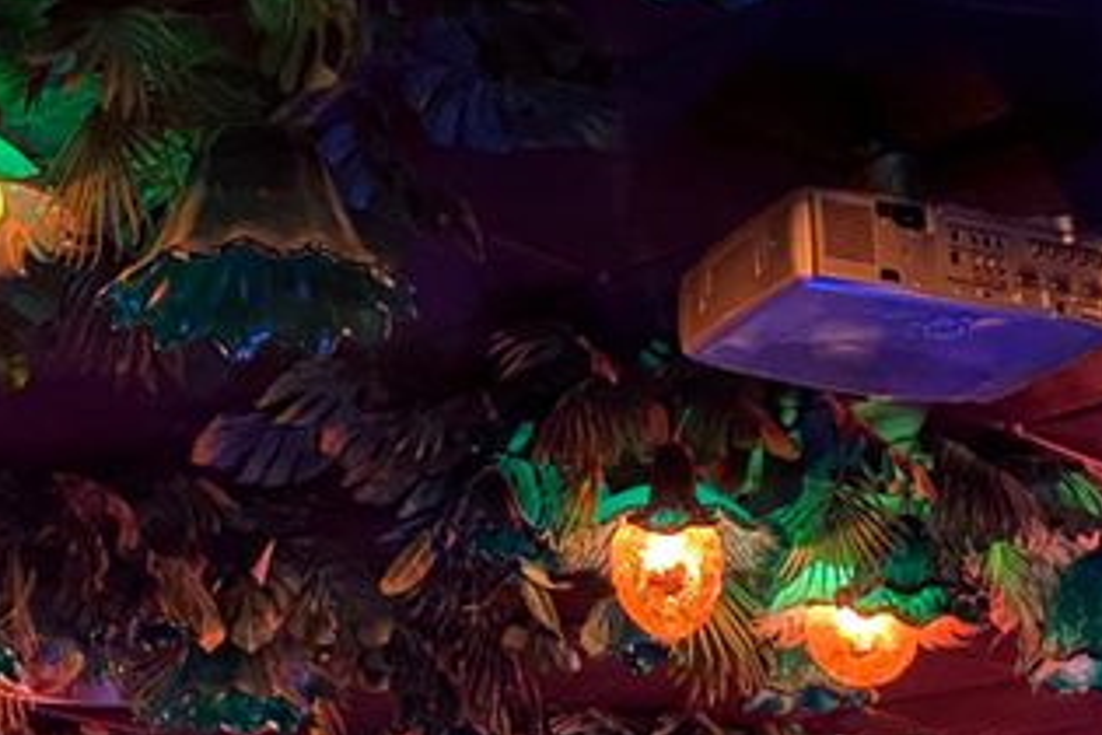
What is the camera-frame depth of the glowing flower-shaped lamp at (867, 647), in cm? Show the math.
Opposite edges: (797, 637), (922, 637)
True size across the line of sight ≈ 30.3 cm
Size in pixels = 922 − 797 = 125 px
Focal length ≈ 2600 px
Distance = focal length × true size ÷ size in pixels = 2600 × 30.3 ÷ 125 = 630.2 cm
